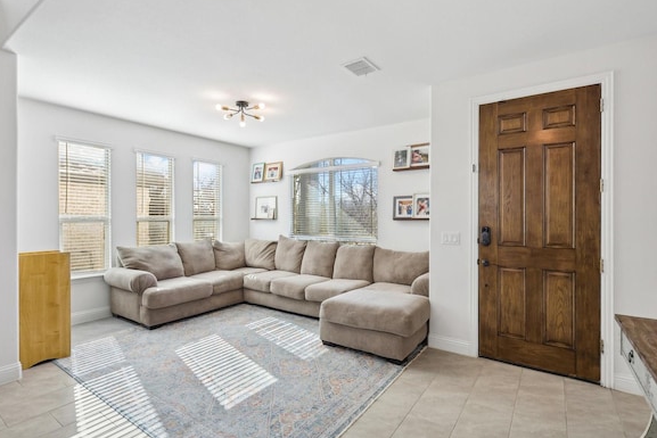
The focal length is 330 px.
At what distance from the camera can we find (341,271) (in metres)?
4.64

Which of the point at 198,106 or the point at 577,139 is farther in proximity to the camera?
the point at 198,106

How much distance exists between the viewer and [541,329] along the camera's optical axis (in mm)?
2761

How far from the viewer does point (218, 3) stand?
205cm

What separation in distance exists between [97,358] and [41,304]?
2.24 feet

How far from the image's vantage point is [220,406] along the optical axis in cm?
226

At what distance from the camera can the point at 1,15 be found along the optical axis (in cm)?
251

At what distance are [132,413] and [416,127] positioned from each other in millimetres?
4231

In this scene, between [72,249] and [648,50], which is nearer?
[648,50]

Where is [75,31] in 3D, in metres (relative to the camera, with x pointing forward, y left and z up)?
(2.36, 1.78, 1.32)

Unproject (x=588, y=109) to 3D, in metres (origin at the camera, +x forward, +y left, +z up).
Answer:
(2.58, -2.01, 0.85)

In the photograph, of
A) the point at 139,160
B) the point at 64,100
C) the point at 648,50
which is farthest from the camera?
the point at 139,160

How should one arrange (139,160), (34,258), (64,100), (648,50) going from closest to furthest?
1. (648,50)
2. (34,258)
3. (64,100)
4. (139,160)

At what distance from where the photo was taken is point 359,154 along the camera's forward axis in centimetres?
505

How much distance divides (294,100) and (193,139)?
2442 mm

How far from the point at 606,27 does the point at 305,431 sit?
330 centimetres

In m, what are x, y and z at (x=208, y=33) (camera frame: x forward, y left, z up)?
(2.38, 0.85, 1.32)

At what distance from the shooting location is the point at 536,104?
9.12ft

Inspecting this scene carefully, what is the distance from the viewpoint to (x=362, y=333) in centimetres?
309

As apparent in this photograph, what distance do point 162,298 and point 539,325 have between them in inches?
149

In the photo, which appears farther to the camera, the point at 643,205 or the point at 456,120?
the point at 456,120

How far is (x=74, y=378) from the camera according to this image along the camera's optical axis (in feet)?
8.77

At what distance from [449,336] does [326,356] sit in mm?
1194
